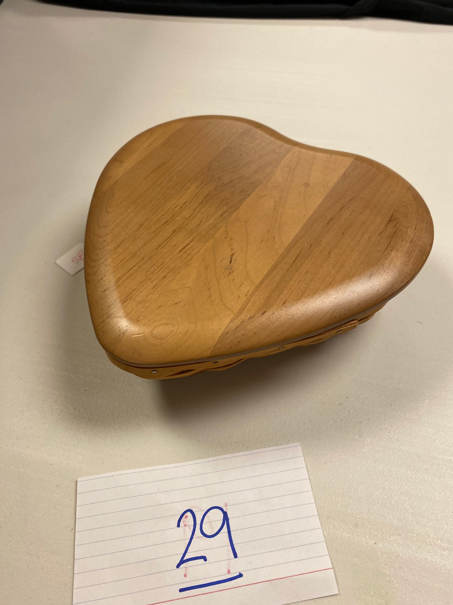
1. What is the distance between the camera and the heart-shaped wooden lid @ [241, 242] (metres)? Just the number.
0.426
2. Estimate how far from the lens the spot at pixel [305, 480] is. In metres, please. Just the number.
0.435
3. Work out how far the heart-shaped wooden lid @ [241, 242] is from the spot at pixel [228, 439]. In metres, please. Just the number.
0.128
4. So how far away from us is the spot at pixel [228, 439] in this picture (metres)? Just the number.
0.449
5. In this image, is the spot at pixel [350, 285] over 0.9 m away from the camera?
No.
6. How much distance separates the camera from the spot at pixel [141, 308] (metres)? Just the number.
0.399
7. Could you work out the distance between the spot at pixel [350, 285] and the spot at pixel [305, 480] (metres)? Just the number.
0.127
